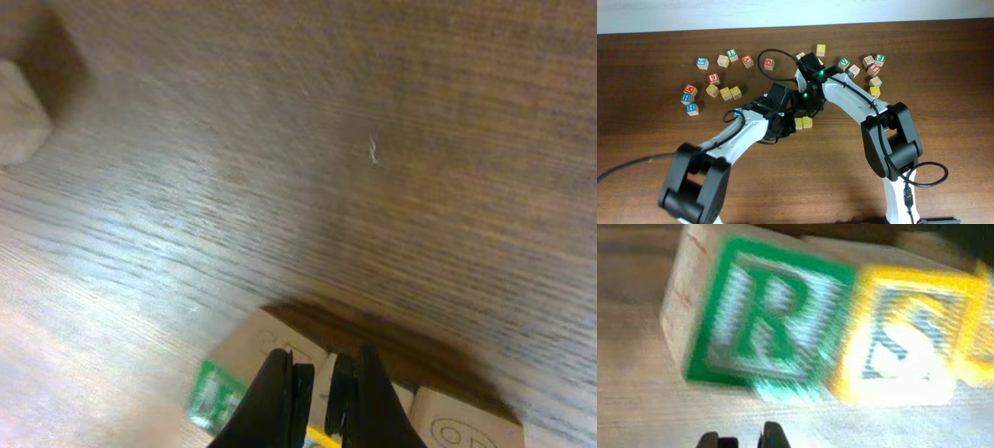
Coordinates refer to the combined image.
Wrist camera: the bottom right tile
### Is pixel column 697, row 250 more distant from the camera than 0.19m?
No.

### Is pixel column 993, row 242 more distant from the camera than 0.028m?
Yes.

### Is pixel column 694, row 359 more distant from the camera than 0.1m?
No.

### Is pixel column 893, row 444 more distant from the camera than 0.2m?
No.

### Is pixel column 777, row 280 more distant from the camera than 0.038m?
Yes.

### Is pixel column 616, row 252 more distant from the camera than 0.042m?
Yes.

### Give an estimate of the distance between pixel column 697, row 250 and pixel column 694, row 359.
The distance is about 0.023m.

